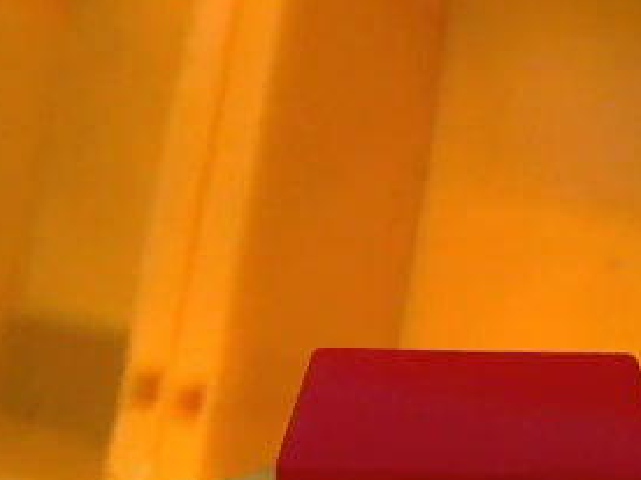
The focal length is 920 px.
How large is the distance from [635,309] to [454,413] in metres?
0.14

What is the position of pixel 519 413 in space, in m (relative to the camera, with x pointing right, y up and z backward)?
(0.017, -0.015, -0.076)

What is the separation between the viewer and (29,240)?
0.28 metres

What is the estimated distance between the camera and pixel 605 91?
210 mm

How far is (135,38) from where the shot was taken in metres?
0.28

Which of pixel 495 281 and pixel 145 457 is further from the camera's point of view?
pixel 495 281

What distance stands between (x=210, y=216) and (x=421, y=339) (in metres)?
0.08

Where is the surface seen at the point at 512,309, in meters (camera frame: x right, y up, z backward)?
(0.046, -0.017, -0.217)

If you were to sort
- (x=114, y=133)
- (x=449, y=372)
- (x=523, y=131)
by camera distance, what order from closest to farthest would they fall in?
(x=449, y=372)
(x=523, y=131)
(x=114, y=133)

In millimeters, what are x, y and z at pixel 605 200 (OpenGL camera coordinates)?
(67, 9, -209)

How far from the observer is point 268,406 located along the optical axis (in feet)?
0.57

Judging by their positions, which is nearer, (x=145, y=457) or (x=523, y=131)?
(x=145, y=457)

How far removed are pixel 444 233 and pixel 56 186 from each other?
4.80 inches

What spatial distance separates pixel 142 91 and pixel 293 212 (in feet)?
0.38

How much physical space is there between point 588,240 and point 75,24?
0.16 m

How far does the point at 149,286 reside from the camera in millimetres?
173

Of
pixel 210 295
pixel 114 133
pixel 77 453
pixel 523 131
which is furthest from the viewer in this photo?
pixel 114 133

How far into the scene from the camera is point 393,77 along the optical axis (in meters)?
0.20

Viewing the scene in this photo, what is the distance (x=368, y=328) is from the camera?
0.21 m

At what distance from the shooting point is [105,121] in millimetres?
279

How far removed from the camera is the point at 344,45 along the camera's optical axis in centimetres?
18.2

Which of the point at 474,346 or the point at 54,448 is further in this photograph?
the point at 54,448

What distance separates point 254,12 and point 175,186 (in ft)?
0.11
